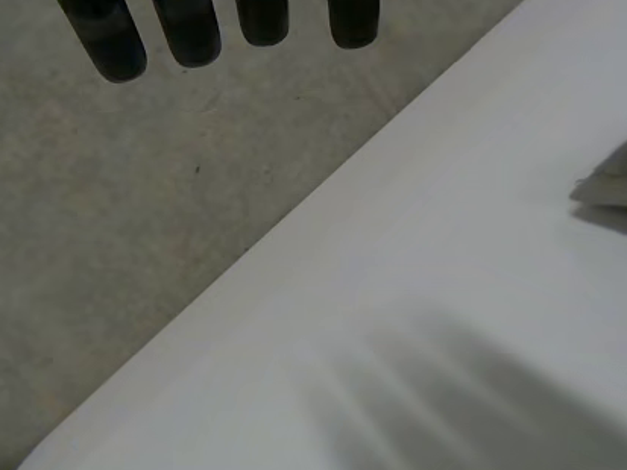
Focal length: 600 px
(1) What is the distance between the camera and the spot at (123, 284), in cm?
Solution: Close to 63.3 centimeters.
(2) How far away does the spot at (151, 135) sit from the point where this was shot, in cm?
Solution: Approximately 61.3 centimeters.
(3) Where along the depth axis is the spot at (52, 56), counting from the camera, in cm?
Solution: I'd estimate 57.5 centimeters.
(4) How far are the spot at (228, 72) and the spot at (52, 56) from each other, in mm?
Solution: Close to 161 millimeters.
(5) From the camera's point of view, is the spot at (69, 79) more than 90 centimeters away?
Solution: no
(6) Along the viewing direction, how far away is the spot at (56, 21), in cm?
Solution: Close to 57.1 centimeters.
